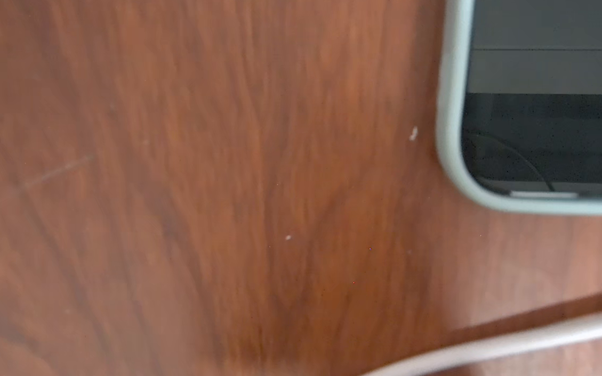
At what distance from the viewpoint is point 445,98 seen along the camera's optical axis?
67 mm

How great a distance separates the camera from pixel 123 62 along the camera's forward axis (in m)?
0.079

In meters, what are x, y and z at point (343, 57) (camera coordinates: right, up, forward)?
(0.009, 0.023, 0.072)

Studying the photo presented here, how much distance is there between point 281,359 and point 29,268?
2.49 inches

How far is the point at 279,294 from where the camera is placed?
0.274 feet

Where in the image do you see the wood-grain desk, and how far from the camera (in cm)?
(86, 157), 8.4 cm

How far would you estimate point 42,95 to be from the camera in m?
0.083

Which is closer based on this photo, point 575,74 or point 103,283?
point 575,74

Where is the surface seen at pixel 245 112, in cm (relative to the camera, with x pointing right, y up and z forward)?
(-1.1, 1.4, 7.7)

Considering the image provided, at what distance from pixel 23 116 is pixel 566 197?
0.112 metres

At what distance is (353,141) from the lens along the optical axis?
0.244 ft

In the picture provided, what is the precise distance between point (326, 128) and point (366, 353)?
0.051 m

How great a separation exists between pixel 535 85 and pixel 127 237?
89mm

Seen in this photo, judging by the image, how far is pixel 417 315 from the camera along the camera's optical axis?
0.079 metres

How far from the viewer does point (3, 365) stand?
0.099 meters

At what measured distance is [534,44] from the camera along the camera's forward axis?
2.39 inches

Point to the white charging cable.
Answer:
[446,351]

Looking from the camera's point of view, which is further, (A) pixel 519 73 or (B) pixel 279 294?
(B) pixel 279 294
